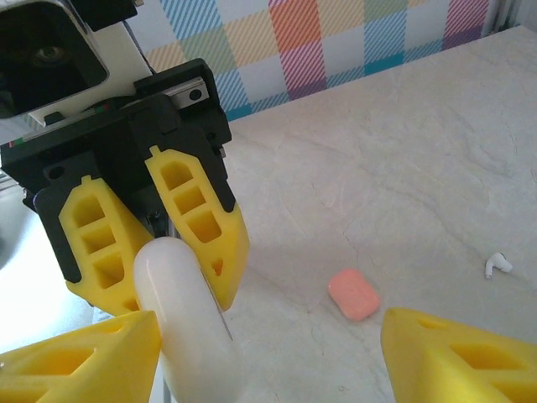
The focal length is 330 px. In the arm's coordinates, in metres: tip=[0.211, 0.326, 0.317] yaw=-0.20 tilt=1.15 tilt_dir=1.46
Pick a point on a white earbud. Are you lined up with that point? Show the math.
White earbud: at (497, 260)
Spot straight below the gripper: below the image
Gap right in the image ~ 0.208 m
Gap up in the image ~ 0.154 m
Image right, in the arm's axes = (cos(yaw), sin(yaw)) = (cos(-0.20), sin(-0.20)) = (0.980, -0.199)
Image up, in the arm's axes = (-sin(yaw), cos(yaw)) = (0.199, 0.980)
Move = gap right * image right + gap up * image up = 0.208 * (0.980, -0.199) + 0.154 * (0.199, 0.980) = (0.234, 0.110) m
Target = tip + move = (0.211, 0.326) + (0.234, 0.110) = (0.445, 0.436) m
Distance to move = sqrt(0.234**2 + 0.110**2) = 0.259 m
Lined up (within 0.02 m)? 0.259 >= 0.02, so no
